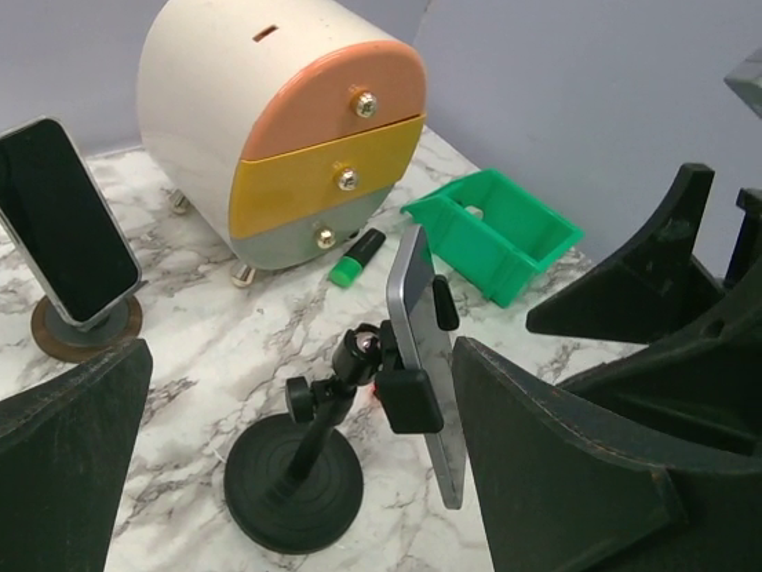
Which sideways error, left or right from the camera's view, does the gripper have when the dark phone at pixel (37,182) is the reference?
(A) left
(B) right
B
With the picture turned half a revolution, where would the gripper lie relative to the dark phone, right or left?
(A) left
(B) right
A
